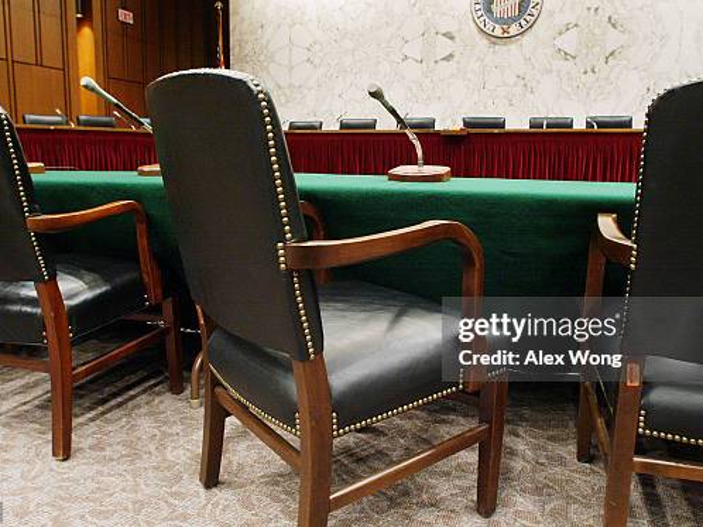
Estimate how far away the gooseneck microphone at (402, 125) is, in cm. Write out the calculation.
Edge pixels: (371, 86), (424, 162)
True size across the line of sight ≈ 25.7 cm
Size in pixels = sqrt((424 - 371)^2 + (162 - 86)^2) = 93 px
Focal length ≈ 570 px
Distance from the camera = focal length * true size / size in pixels = 570 * 25.7 / 93 = 157.5 cm
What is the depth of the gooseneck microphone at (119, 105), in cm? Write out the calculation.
Edge pixels: (80, 78), (151, 131)
True size across the line of sight ≈ 29.9 cm
Size in pixels = sqrt((151 - 80)^2 + (131 - 78)^2) = 89 px
Distance from the camera = focal length * true size / size in pixels = 570 * 29.9 / 89 = 191.5 cm
